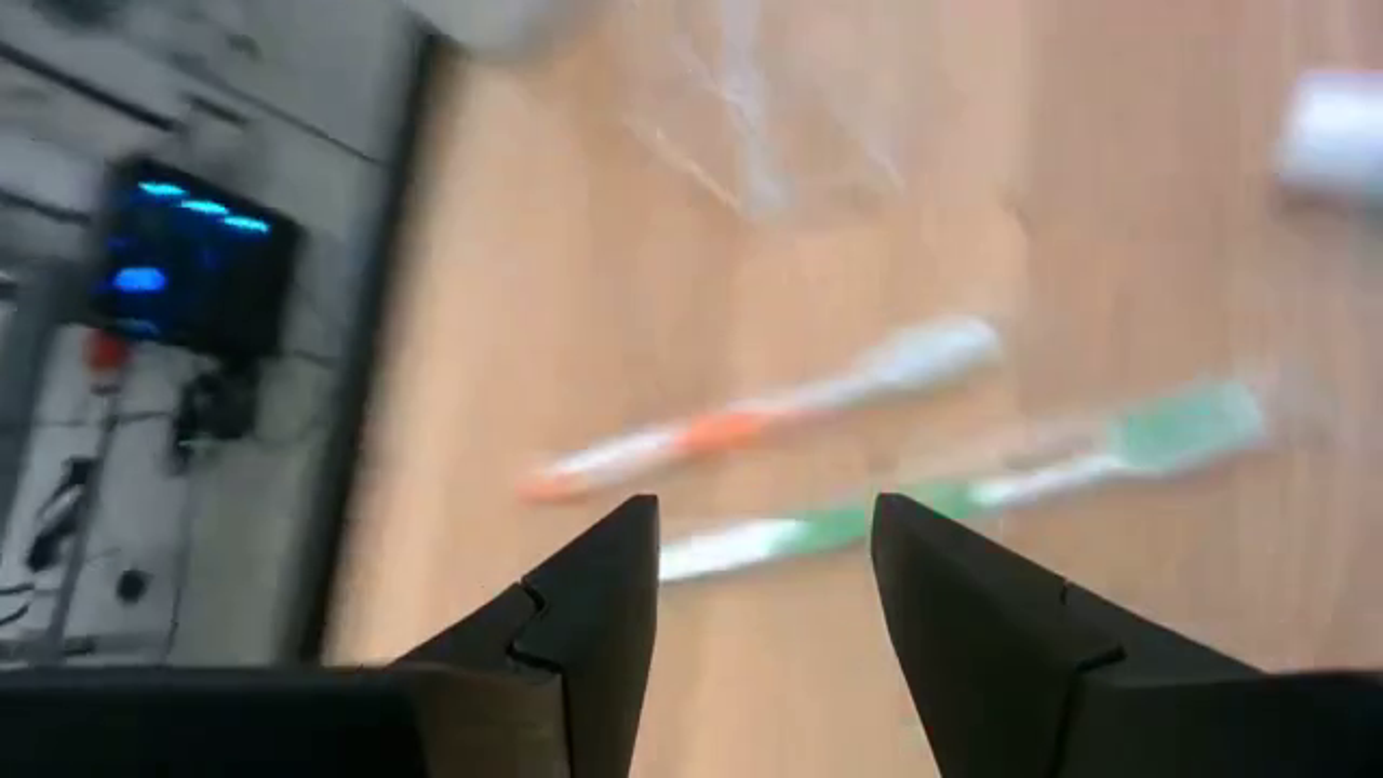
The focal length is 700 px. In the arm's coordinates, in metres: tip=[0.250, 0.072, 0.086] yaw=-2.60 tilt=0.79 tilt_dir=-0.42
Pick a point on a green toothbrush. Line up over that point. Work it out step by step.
Green toothbrush: pixel (1198, 424)
Spot straight below the gripper: (921, 549)
Gap right in the image: about 0.068 m
Gap up in the image: about 0.027 m
Image right, in the arm's axes = (cos(yaw), sin(yaw)) = (cos(-2.60), sin(-2.60)) = (-0.857, -0.516)
Image up, in the arm's axes = (-sin(yaw), cos(yaw)) = (0.516, -0.857)
Move = gap right * image right + gap up * image up = 0.068 * (-0.857, -0.516) + 0.027 * (0.516, -0.857) = (-0.044, -0.058) m
Target = tip + move = (0.250, 0.072) + (-0.044, -0.058) = (0.206, 0.014) m
Length of the move = sqrt((-0.044)^2 + (-0.058)^2) = 0.073 m
Lined up already (within 0.02 m)? 0.073 >= 0.02, so no
